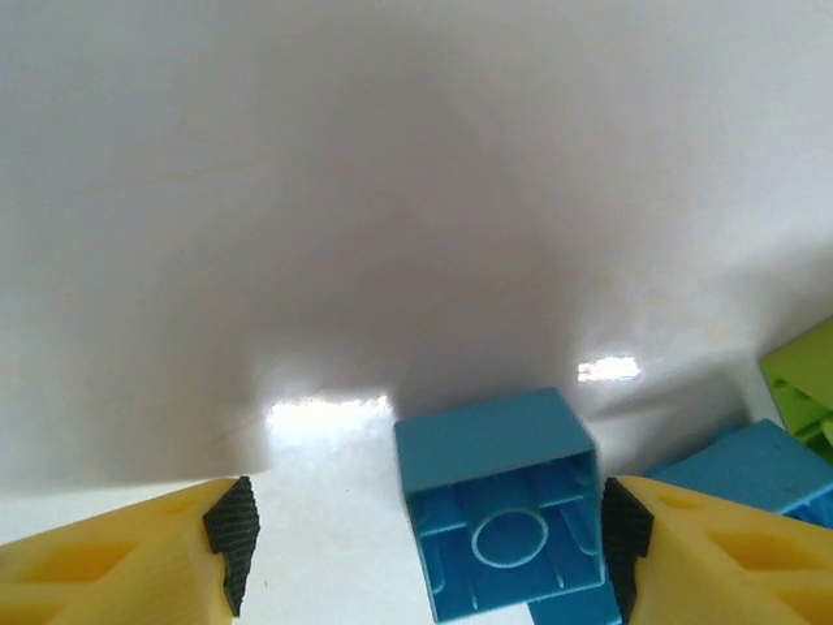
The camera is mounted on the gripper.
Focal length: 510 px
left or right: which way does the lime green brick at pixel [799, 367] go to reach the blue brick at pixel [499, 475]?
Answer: left
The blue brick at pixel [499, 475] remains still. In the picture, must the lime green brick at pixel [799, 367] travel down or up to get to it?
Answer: down
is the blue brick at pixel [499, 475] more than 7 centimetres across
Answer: No.
